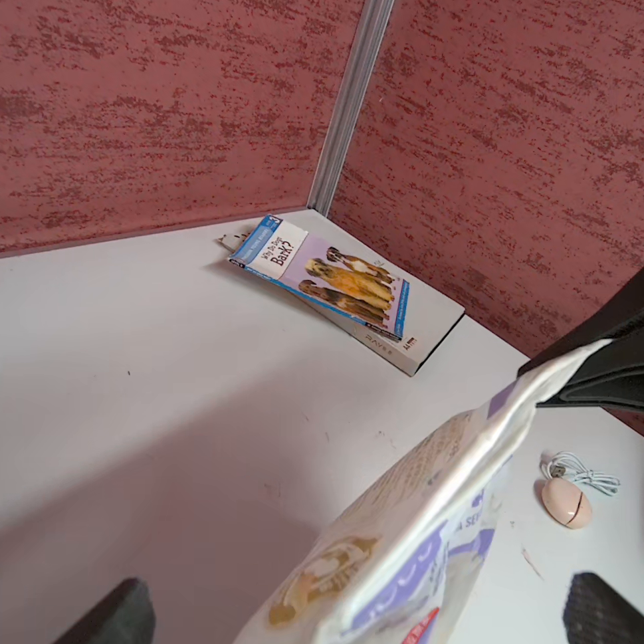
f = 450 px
Seen from the wrist camera, the white pouch near (x=415, y=532) is offset from the fingertips by 1.4 cm to the right.
Only counting the approach direction, the white pouch near (x=415, y=532) is forward of the fingertip plane by 2.1 cm.
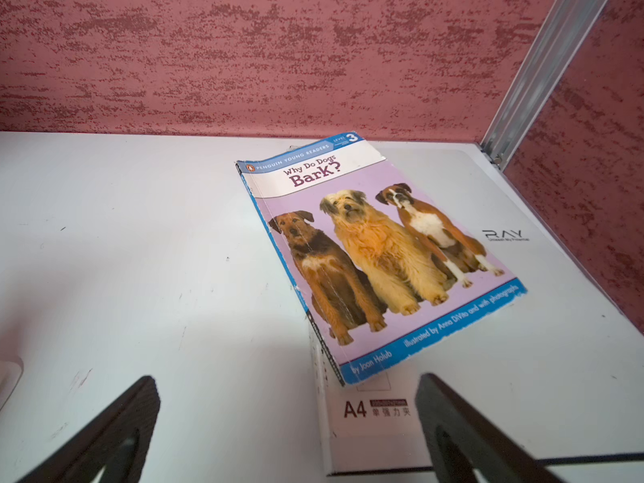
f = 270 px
Seen from the wrist camera, the dog book near (x=394, y=277) is offset from the fingertips by 8.2 cm to the right.
Only counting the approach direction, the dog book near (x=394, y=277) is forward of the fingertip plane by 10.8 cm.
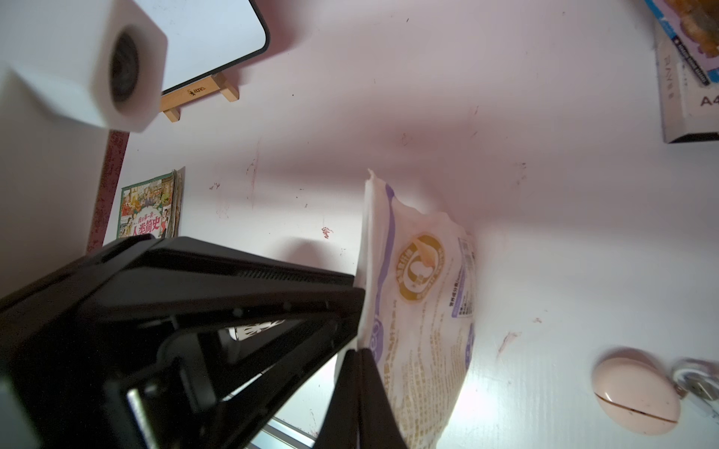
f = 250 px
Seen from the wrist camera, the white pouch near (x=415, y=267) is offset from the fingertips by 3.0 cm to the right.
Only counting the approach direction, the white pouch near (x=415, y=267) is forward of the fingertip plane by 4.4 cm.
